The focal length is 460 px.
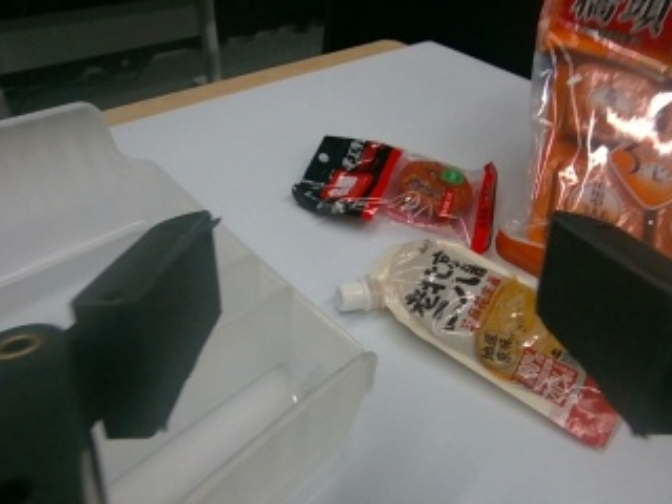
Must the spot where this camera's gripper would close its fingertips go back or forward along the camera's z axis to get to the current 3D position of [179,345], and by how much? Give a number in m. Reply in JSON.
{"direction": "back", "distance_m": 0.024}

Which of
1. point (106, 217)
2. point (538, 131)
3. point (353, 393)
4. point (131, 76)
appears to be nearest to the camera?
point (353, 393)

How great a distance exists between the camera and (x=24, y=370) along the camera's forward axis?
62 mm

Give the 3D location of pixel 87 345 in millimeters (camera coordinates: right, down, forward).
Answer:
(-39, 15, 72)

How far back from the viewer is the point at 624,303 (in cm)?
7.9

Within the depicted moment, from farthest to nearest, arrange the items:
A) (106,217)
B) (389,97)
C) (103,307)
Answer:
(389,97), (106,217), (103,307)

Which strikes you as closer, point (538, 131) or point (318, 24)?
point (538, 131)

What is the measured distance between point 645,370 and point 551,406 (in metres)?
0.184

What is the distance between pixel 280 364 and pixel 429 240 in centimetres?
14.0

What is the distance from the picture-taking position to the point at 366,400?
24.2 centimetres

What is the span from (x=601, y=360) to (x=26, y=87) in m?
2.264

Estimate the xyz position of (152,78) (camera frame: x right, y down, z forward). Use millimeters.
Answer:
(-818, -774, 2053)

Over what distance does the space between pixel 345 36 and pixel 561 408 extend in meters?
1.524

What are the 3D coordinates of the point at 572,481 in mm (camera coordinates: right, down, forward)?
(114, 111, 215)

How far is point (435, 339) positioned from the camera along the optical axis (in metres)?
0.262

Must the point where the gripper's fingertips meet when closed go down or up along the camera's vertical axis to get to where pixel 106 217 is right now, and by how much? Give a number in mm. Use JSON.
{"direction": "up", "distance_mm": 25}

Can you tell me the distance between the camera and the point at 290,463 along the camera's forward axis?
0.543ft

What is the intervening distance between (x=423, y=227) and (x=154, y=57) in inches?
88.40

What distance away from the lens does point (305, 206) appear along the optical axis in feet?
1.166

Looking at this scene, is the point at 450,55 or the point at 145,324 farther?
the point at 450,55

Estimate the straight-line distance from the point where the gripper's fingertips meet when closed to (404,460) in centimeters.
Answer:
14.8

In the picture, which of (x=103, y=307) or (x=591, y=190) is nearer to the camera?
(x=103, y=307)

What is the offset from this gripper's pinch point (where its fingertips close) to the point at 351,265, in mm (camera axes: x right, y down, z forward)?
(-2, 7, 203)

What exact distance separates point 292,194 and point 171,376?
28.0 centimetres

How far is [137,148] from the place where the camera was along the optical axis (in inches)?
15.92

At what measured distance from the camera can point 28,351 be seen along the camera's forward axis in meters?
0.066

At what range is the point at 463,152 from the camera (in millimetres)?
438
